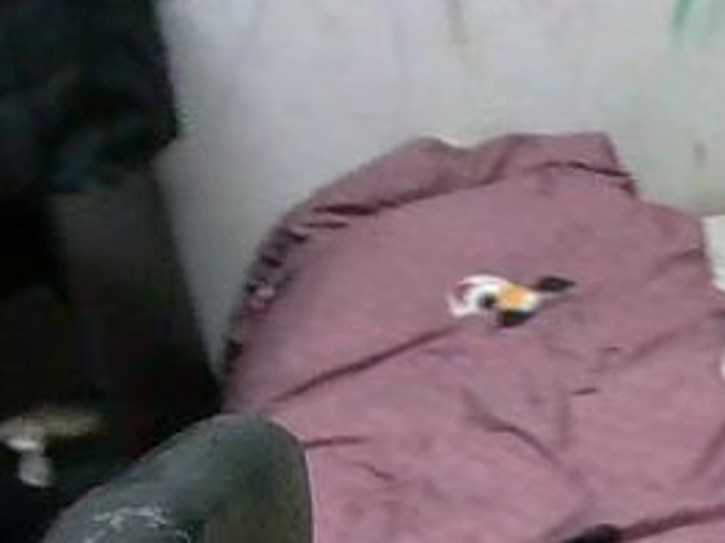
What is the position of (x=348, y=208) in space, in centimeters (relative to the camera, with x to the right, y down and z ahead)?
(-1.2, -6.9, 131.7)

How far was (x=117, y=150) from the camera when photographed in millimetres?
1047

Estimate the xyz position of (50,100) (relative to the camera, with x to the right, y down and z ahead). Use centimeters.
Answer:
(-24.7, -13.5, 99.9)

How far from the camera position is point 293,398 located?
102.6cm

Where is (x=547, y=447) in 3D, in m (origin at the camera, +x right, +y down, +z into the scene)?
(0.142, 0.136, 0.861)

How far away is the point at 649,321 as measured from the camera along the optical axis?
1.029 meters

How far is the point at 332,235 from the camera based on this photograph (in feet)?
4.215

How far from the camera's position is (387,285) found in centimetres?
116.1

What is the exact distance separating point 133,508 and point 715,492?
73.5 cm

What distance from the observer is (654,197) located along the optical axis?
1393 mm

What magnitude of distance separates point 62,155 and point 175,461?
956 mm

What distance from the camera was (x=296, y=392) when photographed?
1034mm

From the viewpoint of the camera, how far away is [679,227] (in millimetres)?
1200

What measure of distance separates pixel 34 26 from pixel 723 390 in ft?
2.043

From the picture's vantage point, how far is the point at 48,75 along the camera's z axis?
0.995m
